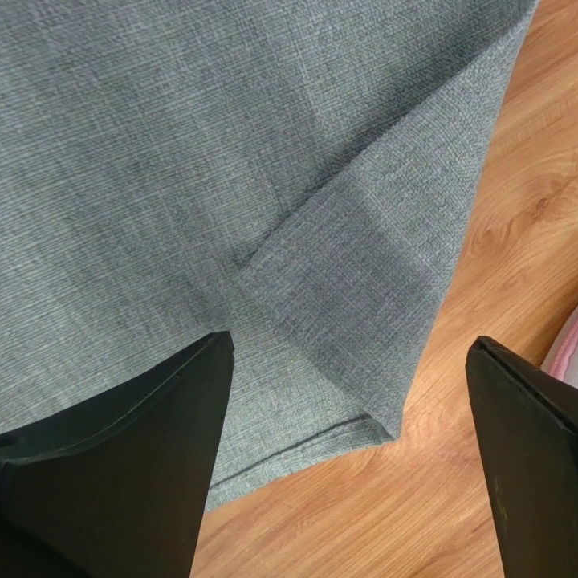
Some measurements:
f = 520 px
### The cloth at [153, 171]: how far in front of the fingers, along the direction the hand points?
around 2.6 cm

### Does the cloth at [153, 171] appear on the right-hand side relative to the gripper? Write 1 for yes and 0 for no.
0

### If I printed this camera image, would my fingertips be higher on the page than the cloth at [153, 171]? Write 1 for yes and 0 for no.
0

